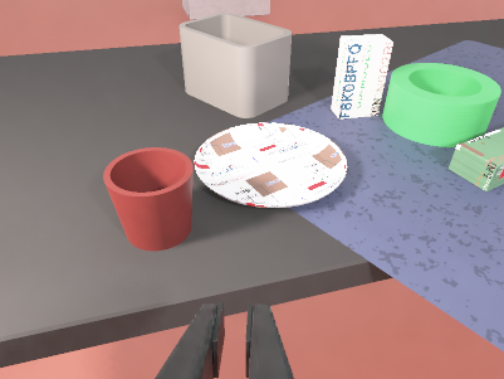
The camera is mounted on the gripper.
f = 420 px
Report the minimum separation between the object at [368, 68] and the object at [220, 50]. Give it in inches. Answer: roughly 2.2 in
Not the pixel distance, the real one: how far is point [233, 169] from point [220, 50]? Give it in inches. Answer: roughly 5.8 in
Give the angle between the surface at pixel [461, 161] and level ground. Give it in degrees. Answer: roughly 90 degrees
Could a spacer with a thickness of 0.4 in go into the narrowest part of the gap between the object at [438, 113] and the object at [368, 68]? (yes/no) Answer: no
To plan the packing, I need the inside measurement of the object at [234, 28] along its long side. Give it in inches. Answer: roughly 4.1 in
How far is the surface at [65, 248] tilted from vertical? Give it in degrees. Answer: roughly 90 degrees
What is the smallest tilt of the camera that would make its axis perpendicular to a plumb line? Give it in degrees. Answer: roughly 36 degrees
